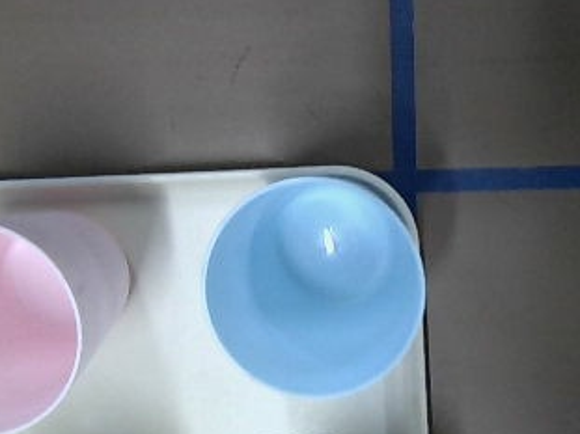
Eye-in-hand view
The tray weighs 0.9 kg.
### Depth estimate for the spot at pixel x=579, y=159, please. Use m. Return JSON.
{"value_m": 0.359}

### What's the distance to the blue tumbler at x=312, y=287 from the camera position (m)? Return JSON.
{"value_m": 0.382}

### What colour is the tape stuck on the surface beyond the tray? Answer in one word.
Blue

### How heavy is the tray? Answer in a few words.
0.9 kg

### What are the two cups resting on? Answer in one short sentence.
The two cups are on a pale tray.

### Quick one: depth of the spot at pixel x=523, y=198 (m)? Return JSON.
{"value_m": 0.365}

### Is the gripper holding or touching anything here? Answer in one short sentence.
No gripper is visible in the photo, and nothing appears to be held.

